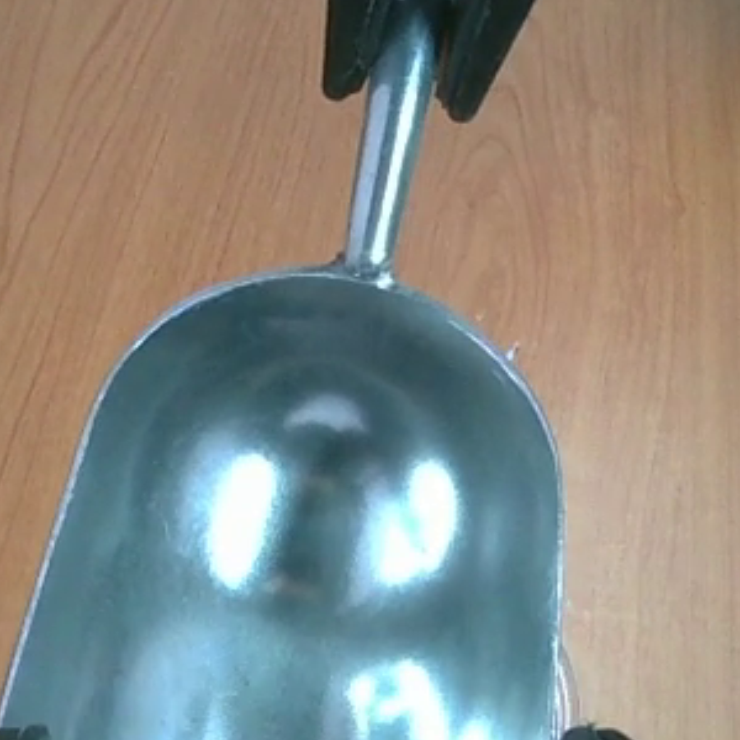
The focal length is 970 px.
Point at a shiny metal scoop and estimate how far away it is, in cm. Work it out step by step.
Pixel: (287, 662)
Opposite edges: (77, 464), (555, 469)
Span in pixels = √((555 − 77)² + (469 − 464)²) = 478 px
Physical span ≈ 6.2 cm
Distance = focal length × physical span ÷ span in pixels = 970 × 6.2 ÷ 478 = 12.6 cm
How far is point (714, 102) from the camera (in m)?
0.447
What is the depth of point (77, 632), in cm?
12.0
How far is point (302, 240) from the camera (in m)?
0.387
